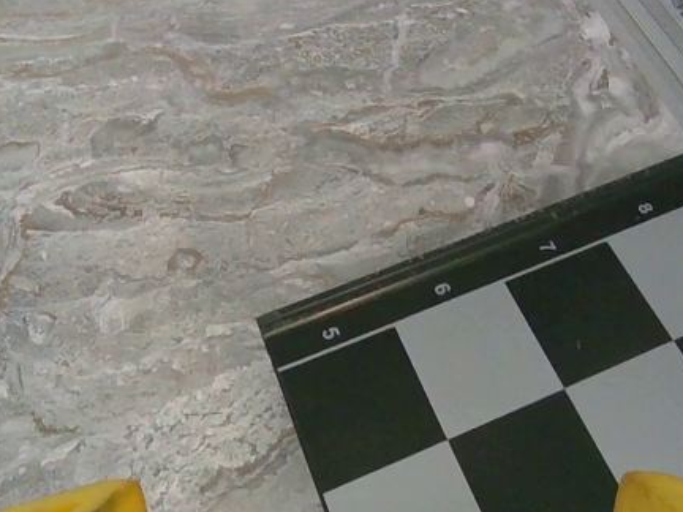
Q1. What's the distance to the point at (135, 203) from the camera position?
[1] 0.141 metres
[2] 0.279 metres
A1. 2

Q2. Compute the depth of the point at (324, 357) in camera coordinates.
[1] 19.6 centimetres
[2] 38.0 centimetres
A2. 1

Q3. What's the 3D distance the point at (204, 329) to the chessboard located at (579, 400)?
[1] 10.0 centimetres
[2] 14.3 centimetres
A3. 2

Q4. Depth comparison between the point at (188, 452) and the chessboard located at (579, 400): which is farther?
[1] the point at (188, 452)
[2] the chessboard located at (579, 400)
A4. 1

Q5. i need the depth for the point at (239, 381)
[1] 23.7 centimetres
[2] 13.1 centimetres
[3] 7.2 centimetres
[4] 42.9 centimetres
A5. 1

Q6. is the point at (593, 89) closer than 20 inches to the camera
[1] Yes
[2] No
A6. 1

